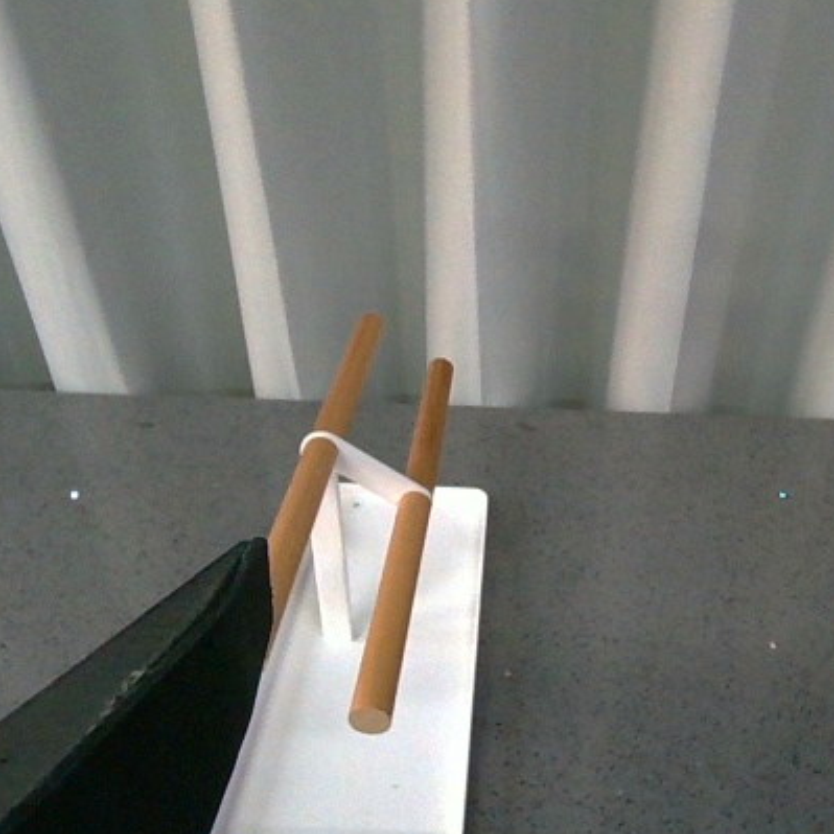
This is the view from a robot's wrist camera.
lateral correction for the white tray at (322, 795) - left
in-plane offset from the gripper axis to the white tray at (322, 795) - 10.2 cm left, 27.4 cm down
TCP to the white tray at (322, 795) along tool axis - 16.0 cm
